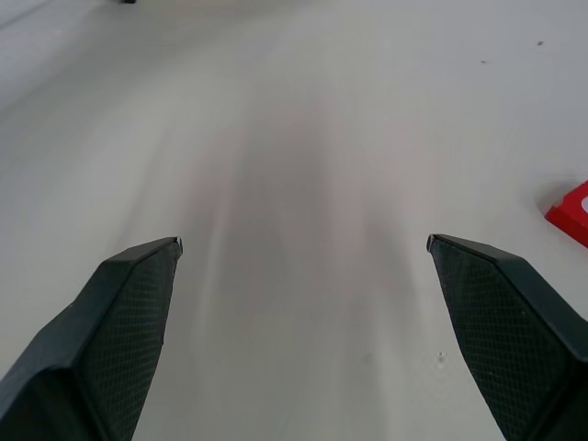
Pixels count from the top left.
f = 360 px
farther from camera: point (546,234) than point (411,402)? yes
What depth does the camera see point (216,345) at? Answer in inches. approx. 5.3 inches
camera distance: point (225,231) less than point (475,265)? no
For this image, determine the depth of point (341,324). Answer in inches. approx. 5.5 inches
What's the camera's distance to point (317,372)? Answer in inches. approx. 5.1 inches
